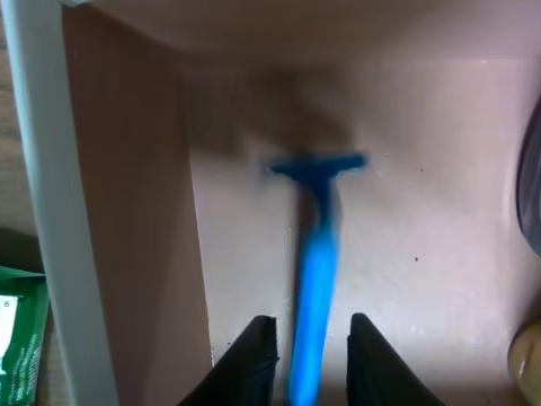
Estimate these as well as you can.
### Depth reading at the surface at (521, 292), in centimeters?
15.4cm

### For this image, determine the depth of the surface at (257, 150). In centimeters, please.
14.6cm

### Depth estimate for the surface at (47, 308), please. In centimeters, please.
15.8cm

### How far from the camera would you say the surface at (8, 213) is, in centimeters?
15.4cm

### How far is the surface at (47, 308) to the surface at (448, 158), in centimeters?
17.6cm

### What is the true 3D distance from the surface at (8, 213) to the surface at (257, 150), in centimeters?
10.2cm

